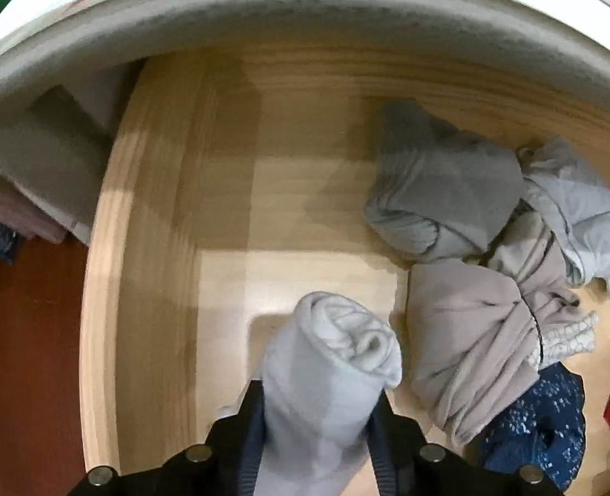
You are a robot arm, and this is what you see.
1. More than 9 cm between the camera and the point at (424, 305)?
Yep
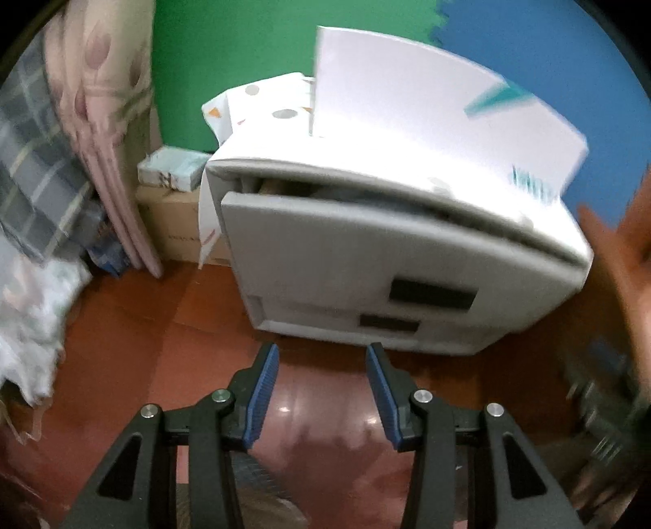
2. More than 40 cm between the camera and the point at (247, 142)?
Nope
